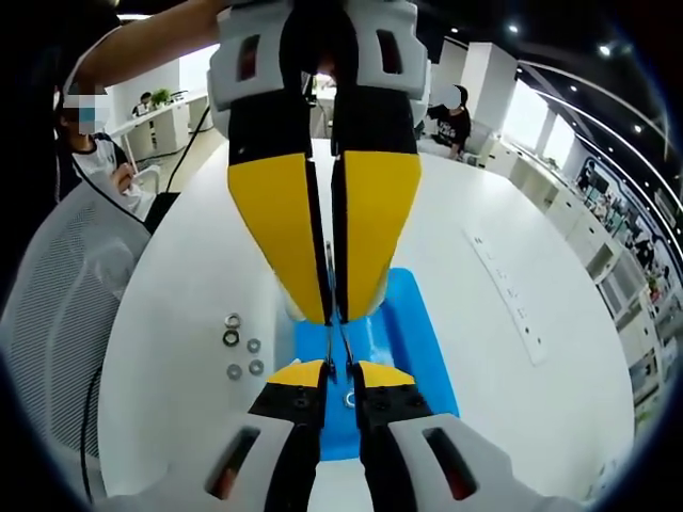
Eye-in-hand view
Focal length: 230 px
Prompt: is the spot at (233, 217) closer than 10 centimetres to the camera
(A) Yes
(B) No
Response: (B) No

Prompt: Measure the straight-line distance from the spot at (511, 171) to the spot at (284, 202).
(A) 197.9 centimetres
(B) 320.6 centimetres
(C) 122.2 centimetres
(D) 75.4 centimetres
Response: (B) 320.6 centimetres

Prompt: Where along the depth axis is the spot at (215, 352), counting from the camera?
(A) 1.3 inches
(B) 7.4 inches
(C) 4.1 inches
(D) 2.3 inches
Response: (B) 7.4 inches

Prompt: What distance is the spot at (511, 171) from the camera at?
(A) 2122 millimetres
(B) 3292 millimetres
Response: (A) 2122 millimetres

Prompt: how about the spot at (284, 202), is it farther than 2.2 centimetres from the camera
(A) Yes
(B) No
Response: (A) Yes

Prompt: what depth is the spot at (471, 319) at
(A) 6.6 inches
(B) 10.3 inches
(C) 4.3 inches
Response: (B) 10.3 inches

